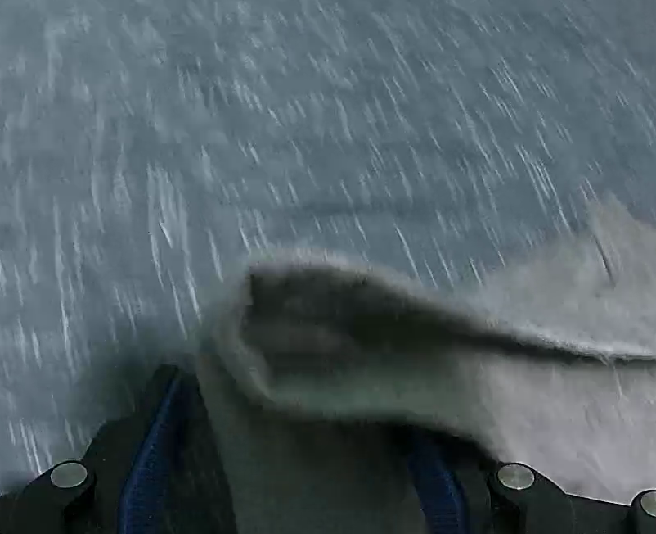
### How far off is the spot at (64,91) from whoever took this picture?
15.1 cm

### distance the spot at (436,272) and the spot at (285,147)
6.4 cm

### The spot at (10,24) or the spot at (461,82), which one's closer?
the spot at (10,24)

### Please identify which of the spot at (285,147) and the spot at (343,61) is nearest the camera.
the spot at (285,147)

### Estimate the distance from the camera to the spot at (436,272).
15.9 cm

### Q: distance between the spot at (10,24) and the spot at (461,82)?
19.2 cm

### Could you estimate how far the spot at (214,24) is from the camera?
18.1 cm

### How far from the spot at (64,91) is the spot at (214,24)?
6.6 cm

